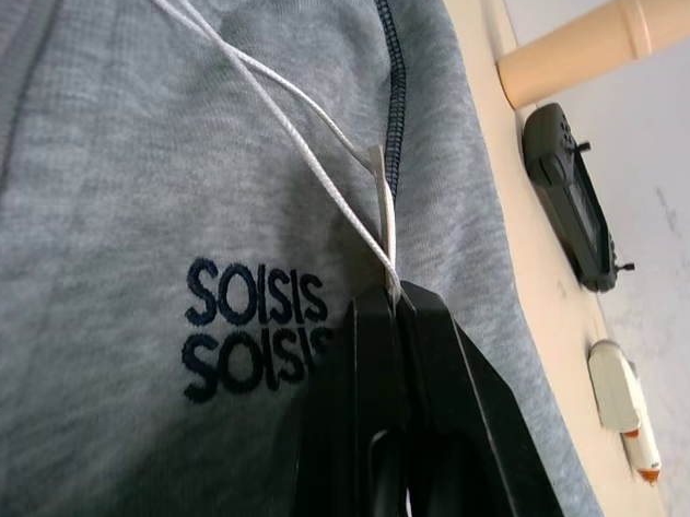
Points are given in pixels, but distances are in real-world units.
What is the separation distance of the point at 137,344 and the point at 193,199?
3.0 cm

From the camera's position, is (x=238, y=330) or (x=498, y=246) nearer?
(x=238, y=330)

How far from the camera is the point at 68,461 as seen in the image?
0.196 ft

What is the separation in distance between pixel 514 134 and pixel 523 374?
34.0 cm

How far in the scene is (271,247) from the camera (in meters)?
0.09

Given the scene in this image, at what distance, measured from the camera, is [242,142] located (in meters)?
0.10

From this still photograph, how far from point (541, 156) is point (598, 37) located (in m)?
0.11

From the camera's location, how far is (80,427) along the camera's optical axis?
62mm

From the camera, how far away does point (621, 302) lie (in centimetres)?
56.0

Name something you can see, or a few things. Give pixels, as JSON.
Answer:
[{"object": "thin white cord", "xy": [320, 115]}]

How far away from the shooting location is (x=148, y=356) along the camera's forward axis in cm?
7.0

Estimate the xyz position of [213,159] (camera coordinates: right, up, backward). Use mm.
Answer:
(-28, 21, -90)

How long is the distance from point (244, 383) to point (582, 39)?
41.5 cm

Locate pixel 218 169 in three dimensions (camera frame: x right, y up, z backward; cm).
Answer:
(-2.7, 1.9, -9.0)

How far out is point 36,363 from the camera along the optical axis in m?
0.06

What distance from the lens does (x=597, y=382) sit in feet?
1.25

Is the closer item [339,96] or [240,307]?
[240,307]
